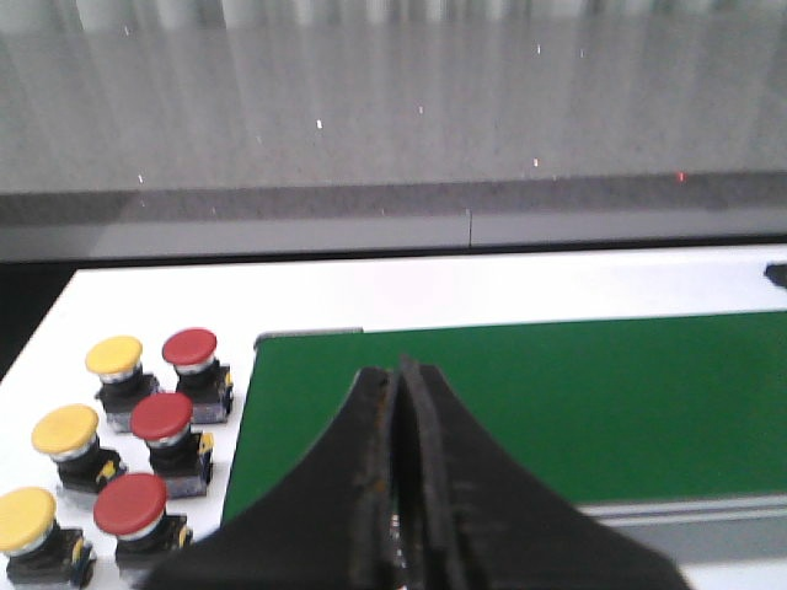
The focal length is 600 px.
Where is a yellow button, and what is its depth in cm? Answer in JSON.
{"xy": [28, 507], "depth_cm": 33.0}
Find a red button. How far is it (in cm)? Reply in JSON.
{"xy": [132, 500], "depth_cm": 33.2}
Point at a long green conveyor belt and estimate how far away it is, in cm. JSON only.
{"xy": [665, 408], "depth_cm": 37.9}
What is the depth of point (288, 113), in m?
0.72
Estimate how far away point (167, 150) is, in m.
0.64
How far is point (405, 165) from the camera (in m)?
0.60
